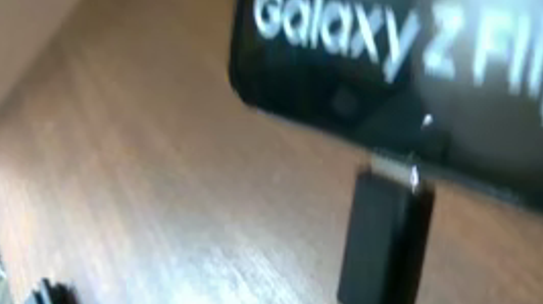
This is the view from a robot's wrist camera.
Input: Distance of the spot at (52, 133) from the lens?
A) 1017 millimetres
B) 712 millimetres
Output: B)
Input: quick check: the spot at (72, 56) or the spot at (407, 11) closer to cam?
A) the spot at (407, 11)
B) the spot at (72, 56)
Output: A)
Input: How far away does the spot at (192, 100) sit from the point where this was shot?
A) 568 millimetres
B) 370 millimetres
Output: A)
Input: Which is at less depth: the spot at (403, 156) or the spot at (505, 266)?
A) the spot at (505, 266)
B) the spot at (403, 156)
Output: B)
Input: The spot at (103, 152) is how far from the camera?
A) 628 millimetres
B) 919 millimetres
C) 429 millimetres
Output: A)
